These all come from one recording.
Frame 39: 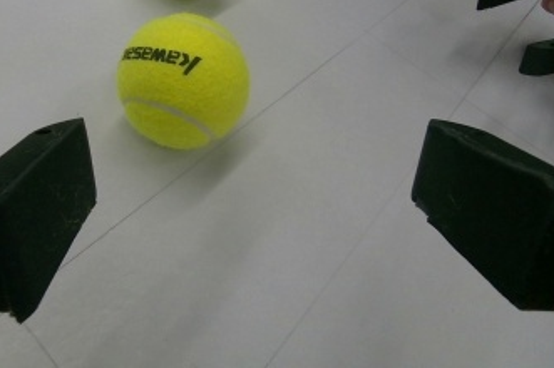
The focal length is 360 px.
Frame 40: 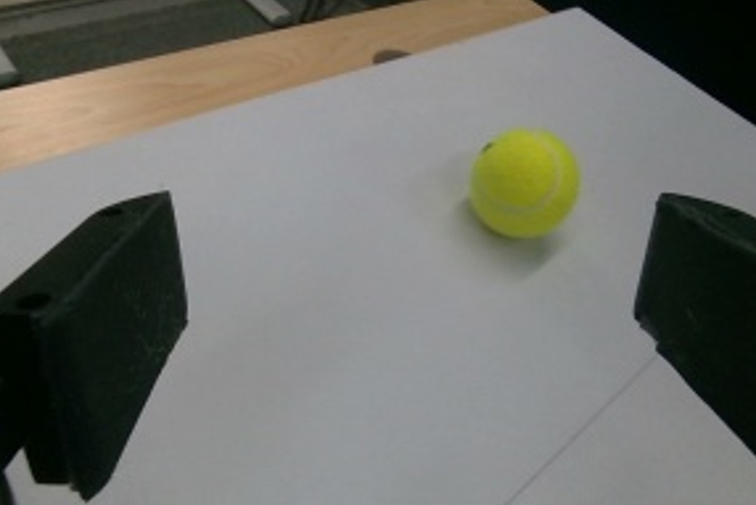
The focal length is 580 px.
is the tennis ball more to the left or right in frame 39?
left
